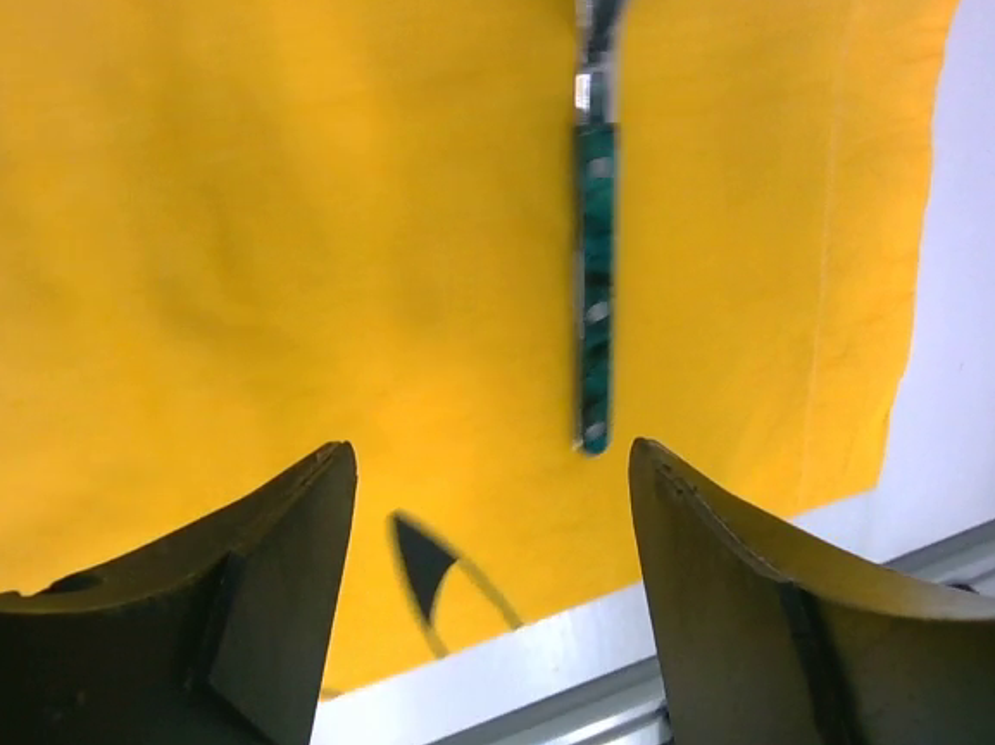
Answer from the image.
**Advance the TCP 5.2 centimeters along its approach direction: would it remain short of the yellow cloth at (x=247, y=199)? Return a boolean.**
True

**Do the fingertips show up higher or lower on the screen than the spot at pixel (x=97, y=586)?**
Higher

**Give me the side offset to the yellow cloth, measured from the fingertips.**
Left: 6.4 centimeters

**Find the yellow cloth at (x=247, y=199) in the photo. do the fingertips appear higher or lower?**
Lower

